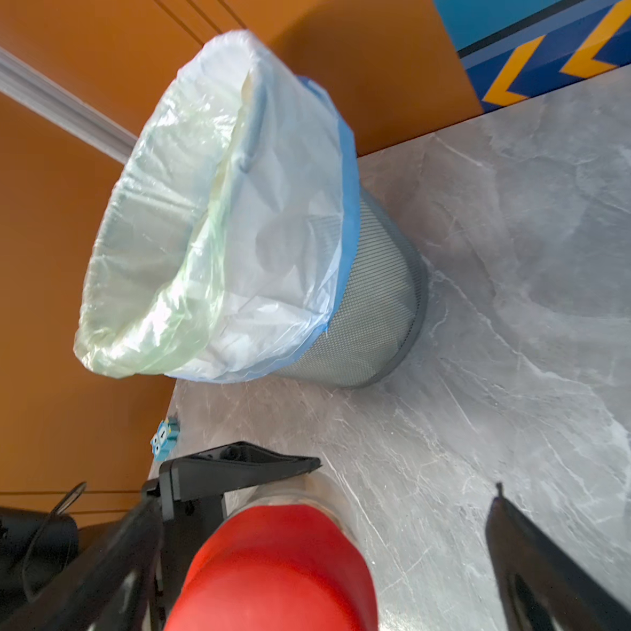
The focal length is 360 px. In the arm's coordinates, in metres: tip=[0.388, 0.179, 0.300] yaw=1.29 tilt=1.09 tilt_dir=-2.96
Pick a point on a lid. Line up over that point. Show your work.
Lid: pixel (276, 572)
Where the gripper would land: (556, 508)
Gap right in the image ≈ -0.022 m
Gap up in the image ≈ -0.014 m
Image right, in the arm's axes = (cos(yaw), sin(yaw)) = (cos(1.29), sin(1.29)) = (0.277, 0.961)
Image up, in the arm's axes = (-sin(yaw), cos(yaw)) = (-0.961, 0.277)
Move = gap right × image right + gap up × image up = -0.022 × (0.277, 0.961) + (-0.014) × (-0.961, 0.277) = (0.007, -0.025) m
Goal = tip + move = (0.388, 0.179) + (0.007, -0.025) = (0.395, 0.154) m
Length of the move = √(0.007² + (-0.025)²) = 0.026 m
Lined up before moving (within 0.02 m)? 0.026 ≥ 0.02, so no
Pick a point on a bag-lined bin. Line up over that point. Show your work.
Bag-lined bin: pixel (244, 222)
Where the gripper would land: (556, 508)
Gap right in the image ≈ -0.074 m
Gap up in the image ≈ 0.139 m
Image right, in the arm's axes = (cos(yaw), sin(yaw)) = (cos(1.29), sin(1.29)) = (0.277, 0.961)
Image up, in the arm's axes = (-sin(yaw), cos(yaw)) = (-0.961, 0.277)
Move = gap right × image right + gap up × image up = -0.074 × (0.277, 0.961) + 0.139 × (-0.961, 0.277) = (-0.154, -0.033) m
Goal = tip + move = (0.388, 0.179) + (-0.154, -0.033) = (0.234, 0.146) m
Length of the move = √((-0.154)² + (-0.033)²) = 0.157 m
Lined up before moving (within 0.02 m)? 0.157 ≥ 0.02, so no
